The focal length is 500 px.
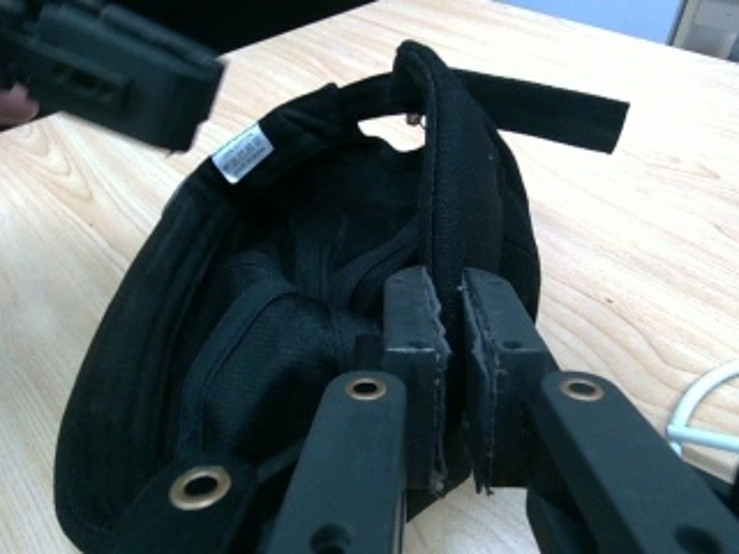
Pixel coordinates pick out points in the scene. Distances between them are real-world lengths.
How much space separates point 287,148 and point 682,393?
20.7 cm

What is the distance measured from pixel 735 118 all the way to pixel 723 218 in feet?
0.426

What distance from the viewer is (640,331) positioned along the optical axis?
22.2 cm

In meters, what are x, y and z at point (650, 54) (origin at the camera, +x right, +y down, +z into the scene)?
(0.255, -0.202, 0.438)

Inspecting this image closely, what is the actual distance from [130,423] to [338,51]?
0.401 m

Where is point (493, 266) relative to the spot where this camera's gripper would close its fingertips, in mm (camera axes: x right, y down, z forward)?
(18, -9, 22)

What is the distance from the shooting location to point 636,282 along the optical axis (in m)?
0.244

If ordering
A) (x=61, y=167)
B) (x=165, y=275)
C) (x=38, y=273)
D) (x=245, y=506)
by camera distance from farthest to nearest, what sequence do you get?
(x=61, y=167) > (x=38, y=273) > (x=165, y=275) > (x=245, y=506)

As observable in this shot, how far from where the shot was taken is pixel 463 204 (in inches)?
4.63

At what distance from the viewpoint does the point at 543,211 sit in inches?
11.36

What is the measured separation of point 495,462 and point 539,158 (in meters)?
0.288

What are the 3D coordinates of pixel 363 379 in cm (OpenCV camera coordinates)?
(-0.1, 1.5, 7.3)

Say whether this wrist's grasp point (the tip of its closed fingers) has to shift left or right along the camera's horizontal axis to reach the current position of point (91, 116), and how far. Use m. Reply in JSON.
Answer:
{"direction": "left", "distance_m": 0.086}

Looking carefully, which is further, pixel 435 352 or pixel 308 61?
pixel 308 61

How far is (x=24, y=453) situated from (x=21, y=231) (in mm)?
159

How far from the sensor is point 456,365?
0.298ft

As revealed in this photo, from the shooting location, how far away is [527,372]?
0.075 metres

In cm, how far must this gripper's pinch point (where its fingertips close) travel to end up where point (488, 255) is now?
2.8

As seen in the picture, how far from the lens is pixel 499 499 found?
0.176m

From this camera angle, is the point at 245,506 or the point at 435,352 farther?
the point at 435,352

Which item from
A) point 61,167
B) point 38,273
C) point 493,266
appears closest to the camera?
point 493,266

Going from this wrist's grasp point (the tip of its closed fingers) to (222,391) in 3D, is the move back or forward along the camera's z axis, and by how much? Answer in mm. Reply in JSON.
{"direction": "forward", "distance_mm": 36}

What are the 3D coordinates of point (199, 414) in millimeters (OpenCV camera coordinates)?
(-51, 41, 154)

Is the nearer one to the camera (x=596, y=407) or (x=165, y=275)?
(x=596, y=407)

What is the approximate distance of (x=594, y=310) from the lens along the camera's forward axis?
9.17 inches

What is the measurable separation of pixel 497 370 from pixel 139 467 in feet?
0.476

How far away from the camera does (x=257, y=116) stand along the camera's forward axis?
39.3cm
